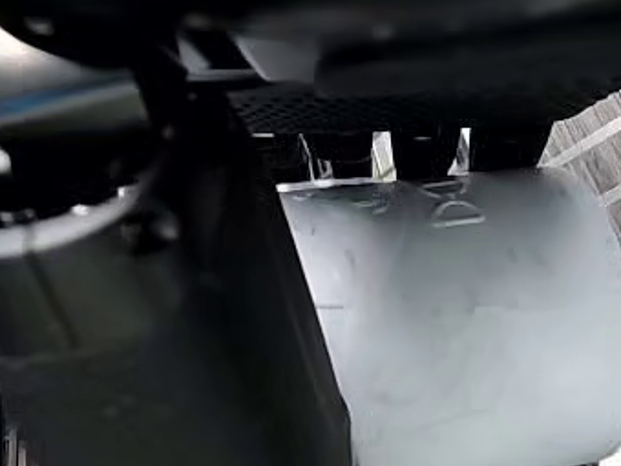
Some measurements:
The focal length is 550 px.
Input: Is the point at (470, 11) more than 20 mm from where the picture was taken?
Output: yep
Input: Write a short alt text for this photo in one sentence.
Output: Blurry close-up of black parts beside a smooth pale grey surface.
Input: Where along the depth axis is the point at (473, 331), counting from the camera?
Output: ~84 mm
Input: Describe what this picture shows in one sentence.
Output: A blurry close-up shows a dark, shadowed structure on the left and a smooth, pale grey rounded surface on the right, with black parts across the top and a bit of striped grey surface at the right edge.
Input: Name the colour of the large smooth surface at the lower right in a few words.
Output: Pale, whitish grey.
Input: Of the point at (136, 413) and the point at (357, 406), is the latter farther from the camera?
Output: yep
